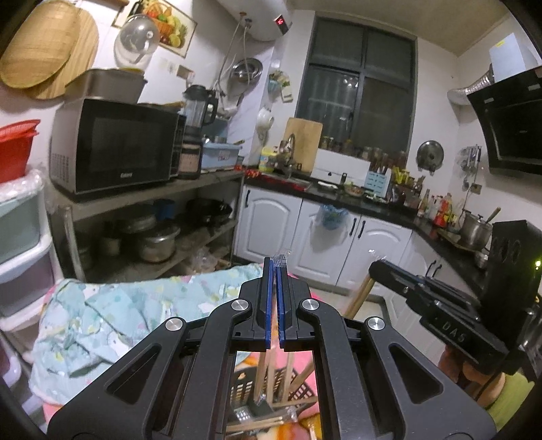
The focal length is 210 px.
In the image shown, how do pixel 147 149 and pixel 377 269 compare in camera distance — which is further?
pixel 147 149

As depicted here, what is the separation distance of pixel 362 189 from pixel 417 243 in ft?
2.25

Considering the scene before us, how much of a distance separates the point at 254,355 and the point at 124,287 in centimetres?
35.1

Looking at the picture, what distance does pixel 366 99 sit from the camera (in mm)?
1673

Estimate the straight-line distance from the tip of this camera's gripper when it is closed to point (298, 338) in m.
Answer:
0.07

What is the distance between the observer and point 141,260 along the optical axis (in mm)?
785

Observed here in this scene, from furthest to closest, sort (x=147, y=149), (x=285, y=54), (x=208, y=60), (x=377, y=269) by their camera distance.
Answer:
(x=285, y=54) → (x=208, y=60) → (x=147, y=149) → (x=377, y=269)

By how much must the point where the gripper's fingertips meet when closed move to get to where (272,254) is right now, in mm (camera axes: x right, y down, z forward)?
(12, 258, 1428)

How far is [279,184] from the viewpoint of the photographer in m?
1.40

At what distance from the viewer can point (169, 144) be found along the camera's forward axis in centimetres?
66.6

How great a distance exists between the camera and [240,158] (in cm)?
148.4

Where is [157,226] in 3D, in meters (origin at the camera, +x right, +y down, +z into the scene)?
(-0.514, 0.052, 0.844)

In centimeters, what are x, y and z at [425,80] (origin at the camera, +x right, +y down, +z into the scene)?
(153.6, -133.9, 131.4)

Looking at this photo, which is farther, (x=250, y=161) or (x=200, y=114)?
(x=250, y=161)

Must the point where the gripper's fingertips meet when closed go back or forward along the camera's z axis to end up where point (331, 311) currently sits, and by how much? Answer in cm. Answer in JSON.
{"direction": "back", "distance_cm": 5.7}

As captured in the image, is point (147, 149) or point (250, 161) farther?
point (250, 161)

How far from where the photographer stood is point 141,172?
586mm

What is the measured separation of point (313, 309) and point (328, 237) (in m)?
1.38

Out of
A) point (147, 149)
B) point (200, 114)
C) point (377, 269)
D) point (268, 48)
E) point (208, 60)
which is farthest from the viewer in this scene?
point (268, 48)

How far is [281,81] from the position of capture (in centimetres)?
161.0

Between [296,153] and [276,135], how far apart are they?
26.7 centimetres

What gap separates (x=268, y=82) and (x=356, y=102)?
0.88 meters

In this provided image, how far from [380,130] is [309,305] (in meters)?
2.09

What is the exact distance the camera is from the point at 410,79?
4.742ft

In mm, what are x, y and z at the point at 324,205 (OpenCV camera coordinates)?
(345, -60, 1323)

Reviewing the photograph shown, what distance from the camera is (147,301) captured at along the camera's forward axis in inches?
14.66

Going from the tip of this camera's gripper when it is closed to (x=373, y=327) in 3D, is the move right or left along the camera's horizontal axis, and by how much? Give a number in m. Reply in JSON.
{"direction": "right", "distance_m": 0.038}
